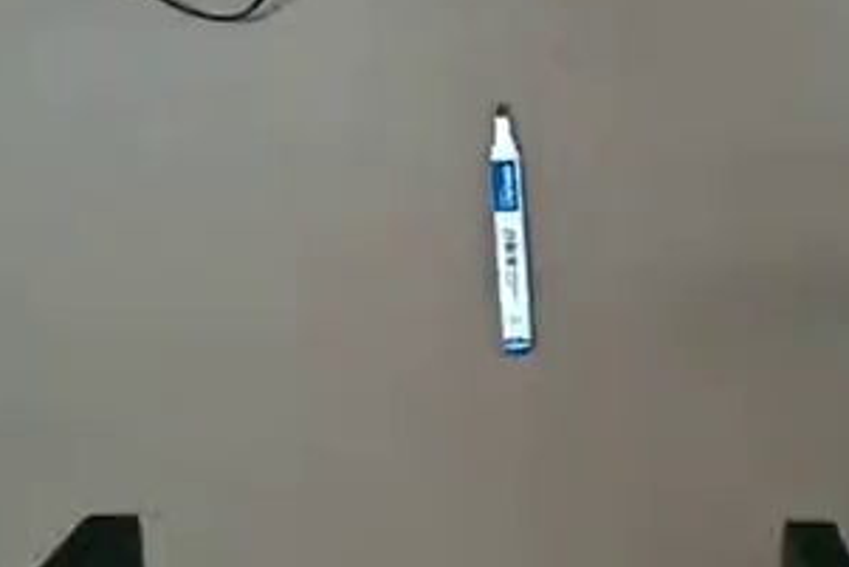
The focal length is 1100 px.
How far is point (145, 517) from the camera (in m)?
0.631
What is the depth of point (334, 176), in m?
0.610
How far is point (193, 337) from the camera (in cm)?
62.2
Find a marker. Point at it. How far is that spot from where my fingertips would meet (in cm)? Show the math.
Where the fingertips would meet: at (468, 537), depth ≈ 15.6 cm
Marker: at (511, 229), depth ≈ 59.9 cm
Ahead = object depth - fingertip depth = 59.9 - 15.6 = 44.3 cm
Right of the fingertips ≈ 0.0 cm
Down from the fingertips ≈ -2.4 cm
Straight-line distance = √(ahead² + right² + down²) = √(44.3² + 0.0² + (-2.4)²) = 44.4 cm
